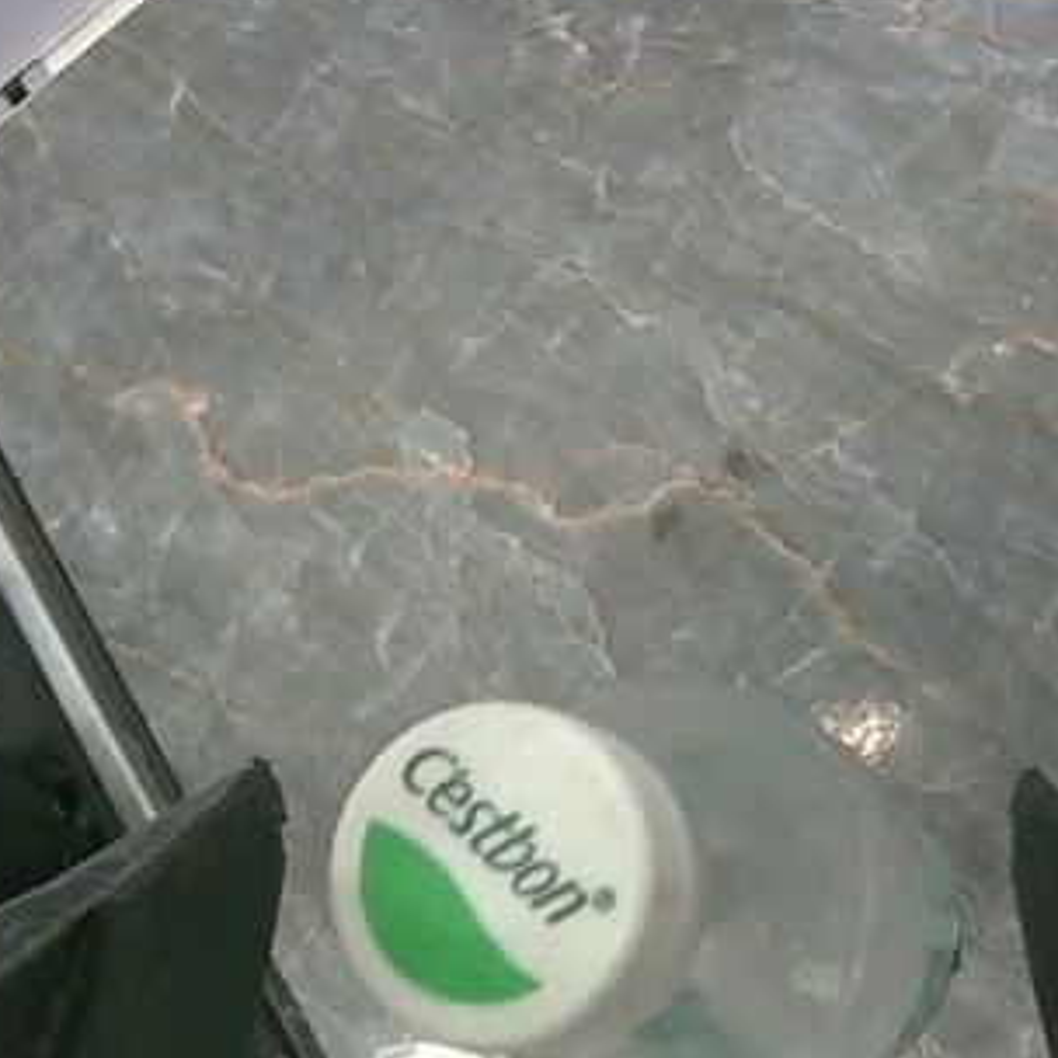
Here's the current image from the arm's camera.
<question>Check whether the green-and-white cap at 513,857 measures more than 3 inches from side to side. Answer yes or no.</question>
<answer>No.</answer>
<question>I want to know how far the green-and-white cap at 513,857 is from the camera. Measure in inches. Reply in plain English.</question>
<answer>Looking through the camera, the green-and-white cap at 513,857 is about 4.7 inches away.</answer>
